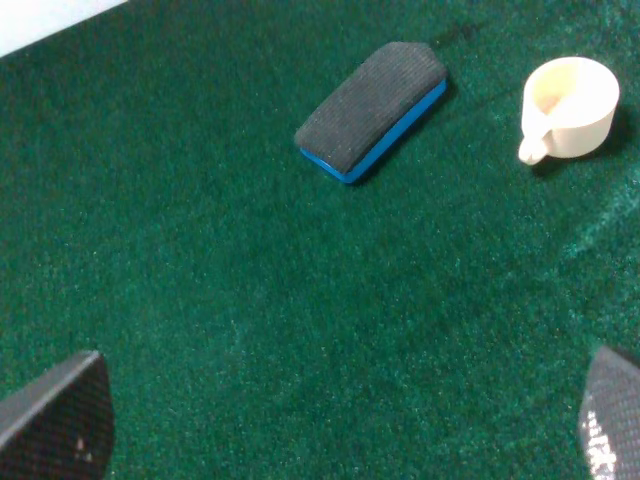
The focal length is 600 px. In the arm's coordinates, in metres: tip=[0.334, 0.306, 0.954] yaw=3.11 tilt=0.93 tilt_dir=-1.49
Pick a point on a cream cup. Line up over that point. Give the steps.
Cream cup: pixel (567, 106)
Spot straight below the gripper: below the image
Offset right in the image: about 0.127 m
Offset up in the image: about 0.234 m
Image right, in the arm's axes = (cos(yaw), sin(yaw)) = (cos(3.11), sin(3.11)) = (-1.000, 0.032)
Image up, in the arm's axes = (-sin(yaw), cos(yaw)) = (-0.032, -1.000)
Move = offset right * image right + offset up * image up = 0.127 * (-1.000, 0.032) + 0.234 * (-0.032, -1.000) = (-0.134, -0.230) m
New position = tip + move = (0.334, 0.306) + (-0.134, -0.230) = (0.200, 0.076) m
Length of the move = sqrt((-0.134)^2 + (-0.230)^2) = 0.266 m
Lined up already (within 0.02 m)? 0.266 >= 0.02, so no
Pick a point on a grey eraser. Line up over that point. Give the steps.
Grey eraser: pixel (372, 111)
Spot straight below the gripper: below the image
Offset right in the image: about 0.002 m
Offset up in the image: about 0.244 m
Image right, in the arm's axes = (cos(yaw), sin(yaw)) = (cos(3.11), sin(3.11)) = (-1.000, 0.032)
Image up, in the arm's axes = (-sin(yaw), cos(yaw)) = (-0.032, -1.000)
Move = offset right * image right + offset up * image up = 0.002 * (-1.000, 0.032) + 0.244 * (-0.032, -1.000) = (-0.010, -0.244) m
New position = tip + move = (0.334, 0.306) + (-0.010, -0.244) = (0.324, 0.062) m
Length of the move = sqrt((-0.010)^2 + (-0.244)^2) = 0.244 m
Lined up already (within 0.02 m)? 0.244 >= 0.02, so no
